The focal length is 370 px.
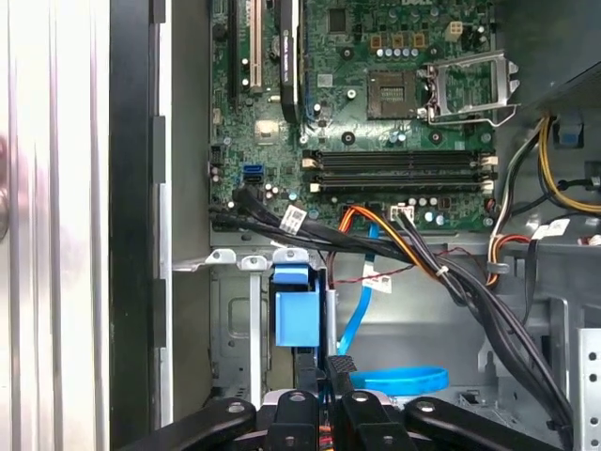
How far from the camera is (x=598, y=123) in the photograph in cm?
32.5

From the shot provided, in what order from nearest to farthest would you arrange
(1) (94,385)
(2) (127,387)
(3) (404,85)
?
(2) (127,387), (3) (404,85), (1) (94,385)

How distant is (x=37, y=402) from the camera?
1.145 ft

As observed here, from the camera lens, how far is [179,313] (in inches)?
9.95

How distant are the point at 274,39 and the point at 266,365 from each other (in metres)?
0.268

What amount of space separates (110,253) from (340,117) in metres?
0.226

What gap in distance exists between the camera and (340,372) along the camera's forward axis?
0.471 ft

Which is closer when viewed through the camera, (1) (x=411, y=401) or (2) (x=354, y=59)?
(1) (x=411, y=401)

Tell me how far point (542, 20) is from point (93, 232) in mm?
407

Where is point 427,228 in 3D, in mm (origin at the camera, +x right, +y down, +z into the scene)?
(111, -1, 320)

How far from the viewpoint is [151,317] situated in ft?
0.559

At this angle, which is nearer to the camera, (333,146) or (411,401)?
(411,401)

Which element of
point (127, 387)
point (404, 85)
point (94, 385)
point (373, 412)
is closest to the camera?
point (373, 412)

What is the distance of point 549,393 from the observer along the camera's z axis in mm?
207

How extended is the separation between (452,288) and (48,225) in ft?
1.181

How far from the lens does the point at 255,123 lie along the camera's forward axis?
326mm

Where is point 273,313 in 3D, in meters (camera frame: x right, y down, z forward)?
(-0.012, 0.042, 0.185)

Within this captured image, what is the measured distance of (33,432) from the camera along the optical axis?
13.73 inches

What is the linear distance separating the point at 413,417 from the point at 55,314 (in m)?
0.359

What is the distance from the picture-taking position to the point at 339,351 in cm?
25.9

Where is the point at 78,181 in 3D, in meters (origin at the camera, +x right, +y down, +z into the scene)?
(-0.208, -0.045, 0.351)

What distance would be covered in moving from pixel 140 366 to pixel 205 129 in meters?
0.207

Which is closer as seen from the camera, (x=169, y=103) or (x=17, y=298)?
(x=169, y=103)
